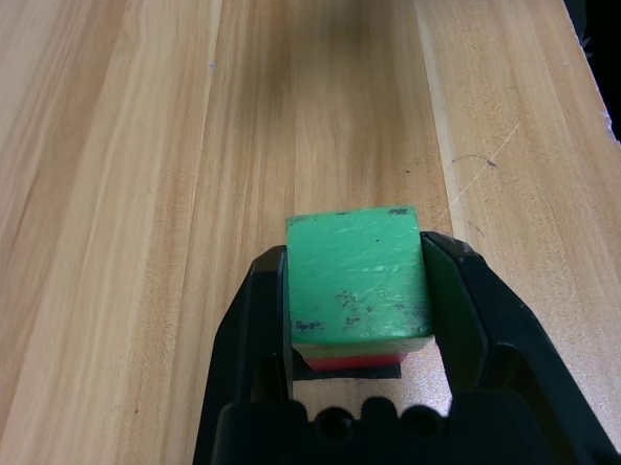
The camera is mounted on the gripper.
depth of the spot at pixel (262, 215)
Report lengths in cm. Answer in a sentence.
In this image, the depth of the spot at pixel (262, 215) is roughly 23.0 centimeters.
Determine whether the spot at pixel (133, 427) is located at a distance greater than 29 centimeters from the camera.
no
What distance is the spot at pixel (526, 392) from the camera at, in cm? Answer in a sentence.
Along the camera's viewing axis, the spot at pixel (526, 392) is 7.6 centimeters out.
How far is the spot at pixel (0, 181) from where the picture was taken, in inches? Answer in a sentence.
The spot at pixel (0, 181) is at a depth of 10.2 inches.
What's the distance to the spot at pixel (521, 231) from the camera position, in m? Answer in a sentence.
The range from the camera to the spot at pixel (521, 231) is 0.209 meters.
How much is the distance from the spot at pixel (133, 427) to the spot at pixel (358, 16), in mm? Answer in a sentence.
As the crow flies, the spot at pixel (133, 427) to the spot at pixel (358, 16) is 286 millimeters.
